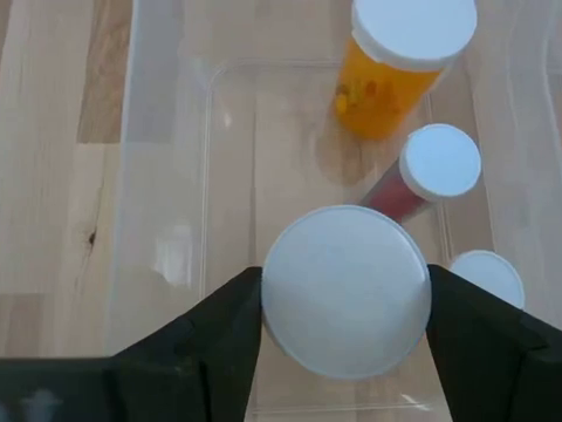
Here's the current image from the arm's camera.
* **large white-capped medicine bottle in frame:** yes
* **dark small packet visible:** no
